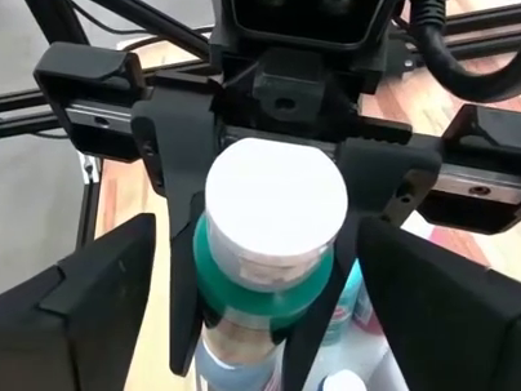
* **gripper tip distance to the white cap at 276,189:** 3.4 centimeters.
